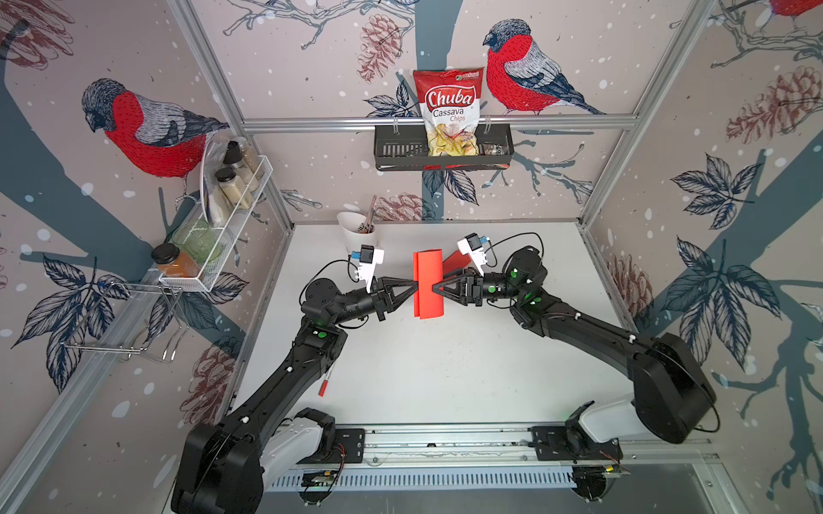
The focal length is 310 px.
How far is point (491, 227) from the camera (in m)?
1.251
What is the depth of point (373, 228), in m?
1.104
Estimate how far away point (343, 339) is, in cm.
62.3
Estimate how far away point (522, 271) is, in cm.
59.8
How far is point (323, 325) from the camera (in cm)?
60.0
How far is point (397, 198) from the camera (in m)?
1.208
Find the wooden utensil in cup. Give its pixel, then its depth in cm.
(364, 228), 111.1 cm
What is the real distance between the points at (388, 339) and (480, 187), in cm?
65.1
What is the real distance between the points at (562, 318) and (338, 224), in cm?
71.2
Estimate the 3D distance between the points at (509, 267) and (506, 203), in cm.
66.4
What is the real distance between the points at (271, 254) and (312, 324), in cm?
68.2
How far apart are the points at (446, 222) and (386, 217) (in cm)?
24.6
